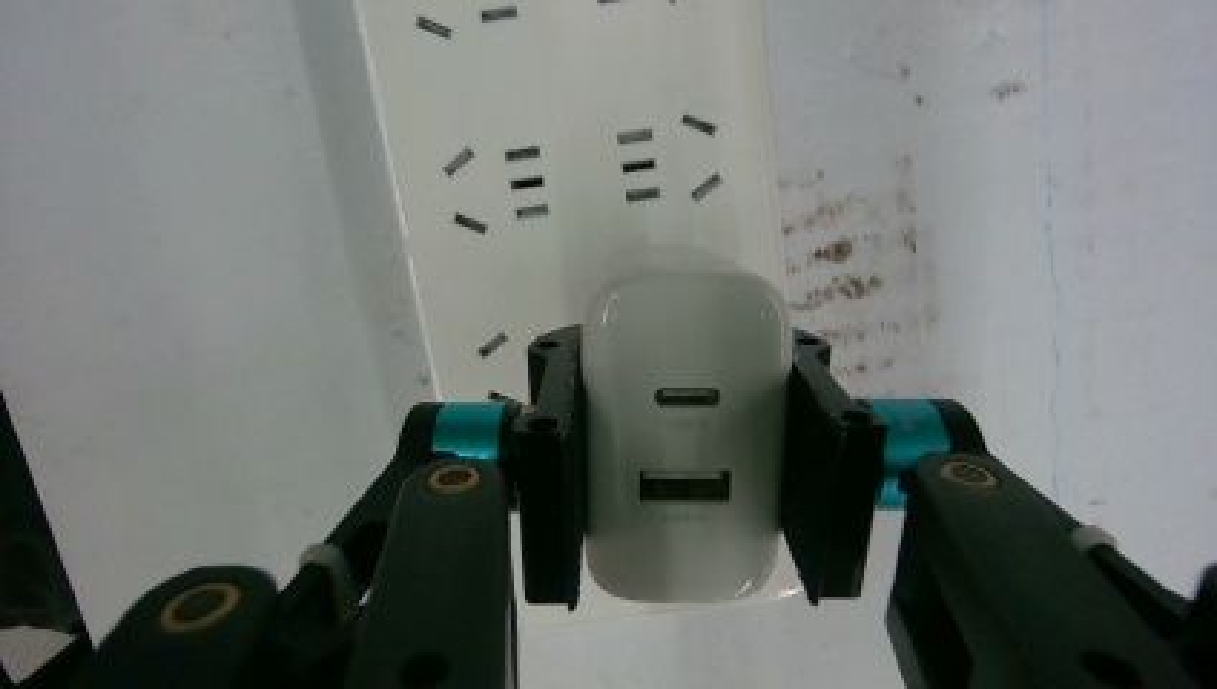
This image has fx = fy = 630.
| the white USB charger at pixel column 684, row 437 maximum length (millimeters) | 52 |
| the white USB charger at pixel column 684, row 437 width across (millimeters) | 29 |
